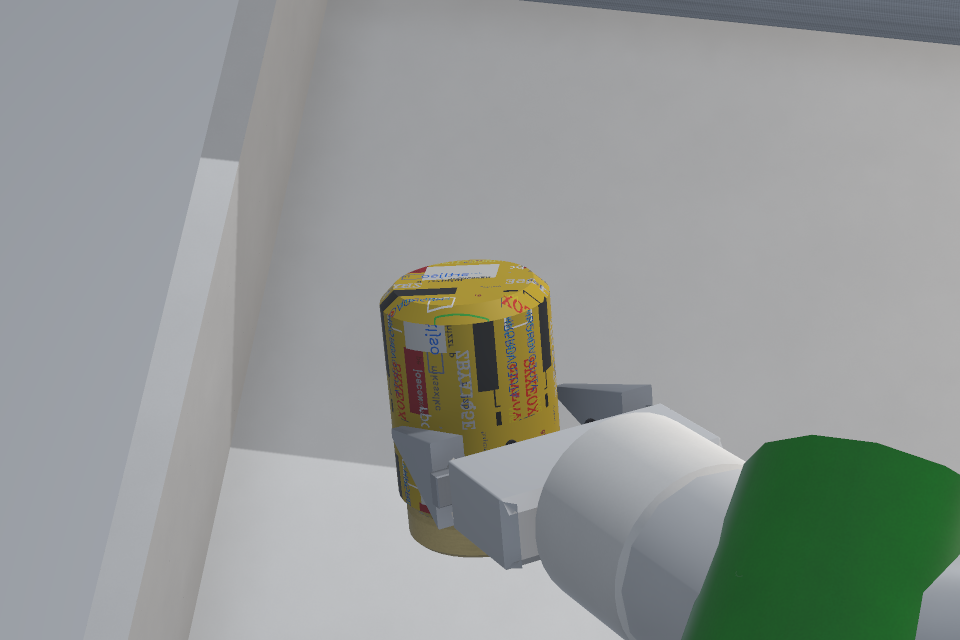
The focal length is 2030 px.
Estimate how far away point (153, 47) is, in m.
2.37
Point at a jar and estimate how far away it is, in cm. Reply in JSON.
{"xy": [467, 367], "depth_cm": 78.8}
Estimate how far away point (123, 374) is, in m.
2.17
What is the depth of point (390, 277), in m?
1.14
